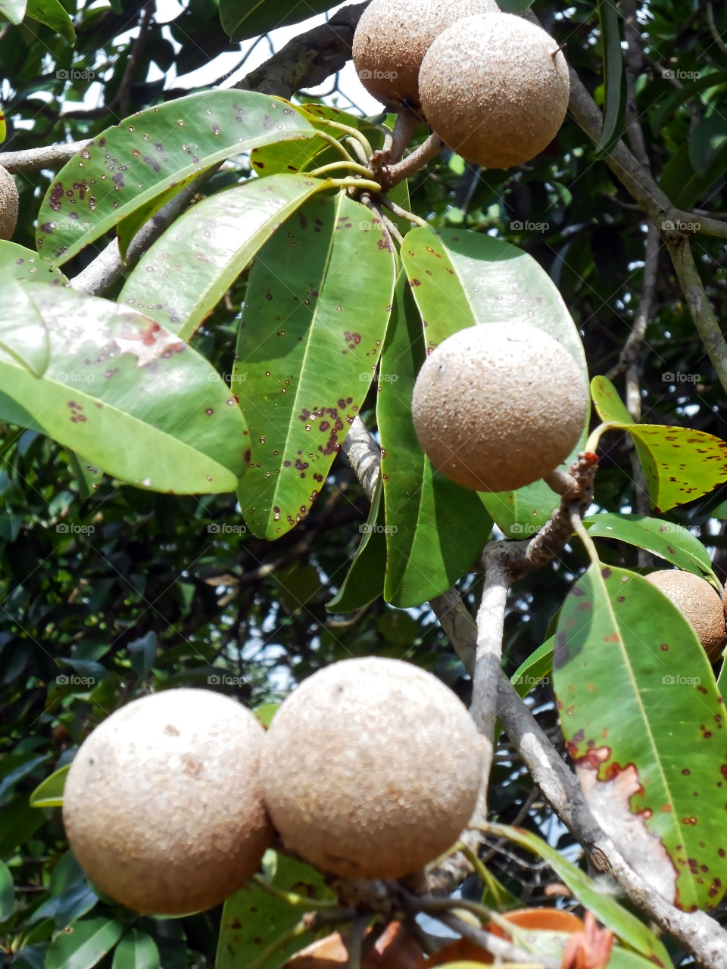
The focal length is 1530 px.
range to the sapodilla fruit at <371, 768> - 382 mm
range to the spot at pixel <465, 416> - 445 mm
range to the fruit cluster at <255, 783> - 399 mm
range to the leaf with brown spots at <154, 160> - 568 mm
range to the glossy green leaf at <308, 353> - 557 mm
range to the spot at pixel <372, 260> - 563 mm
